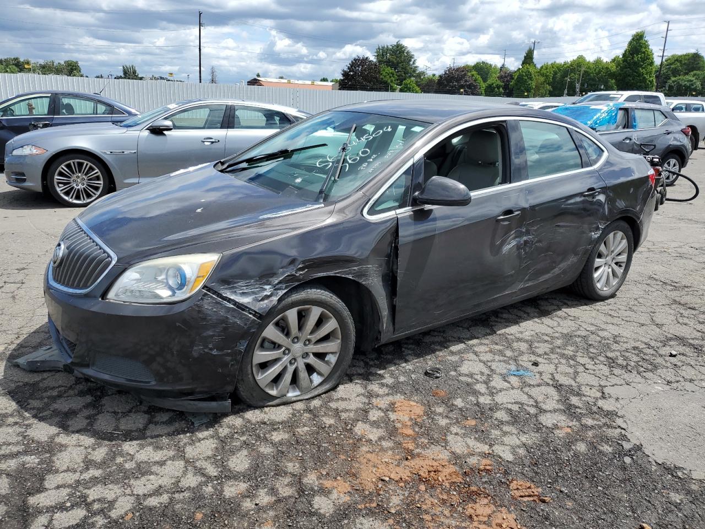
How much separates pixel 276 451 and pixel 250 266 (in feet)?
3.05

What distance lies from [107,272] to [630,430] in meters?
2.92

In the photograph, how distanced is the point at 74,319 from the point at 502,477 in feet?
7.42

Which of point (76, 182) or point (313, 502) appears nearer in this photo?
point (313, 502)

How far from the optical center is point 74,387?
11.3 feet

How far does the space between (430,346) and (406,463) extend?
55.9 inches

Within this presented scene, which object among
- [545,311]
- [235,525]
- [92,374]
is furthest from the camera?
[545,311]

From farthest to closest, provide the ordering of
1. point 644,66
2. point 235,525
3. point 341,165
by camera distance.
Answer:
1. point 644,66
2. point 341,165
3. point 235,525

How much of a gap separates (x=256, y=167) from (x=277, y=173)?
11.3 inches

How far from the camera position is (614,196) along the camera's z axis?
4.81 meters

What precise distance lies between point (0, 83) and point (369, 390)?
25.4 m

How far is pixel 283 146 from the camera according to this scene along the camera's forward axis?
174 inches

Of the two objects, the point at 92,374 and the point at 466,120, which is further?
the point at 466,120

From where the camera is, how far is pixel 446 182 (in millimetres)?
3533

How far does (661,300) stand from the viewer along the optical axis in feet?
17.7

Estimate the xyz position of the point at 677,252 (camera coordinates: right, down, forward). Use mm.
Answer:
(3912, -149, 7129)

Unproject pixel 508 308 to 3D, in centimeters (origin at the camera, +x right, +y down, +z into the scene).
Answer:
(133, 38, 505)

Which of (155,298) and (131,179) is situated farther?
(131,179)

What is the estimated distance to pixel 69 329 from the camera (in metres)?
3.07

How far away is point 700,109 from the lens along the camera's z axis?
22.2m

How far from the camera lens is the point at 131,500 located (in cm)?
256

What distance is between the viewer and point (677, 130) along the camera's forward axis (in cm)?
1257

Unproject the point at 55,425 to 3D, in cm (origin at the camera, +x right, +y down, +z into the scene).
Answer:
(-154, 83, 308)
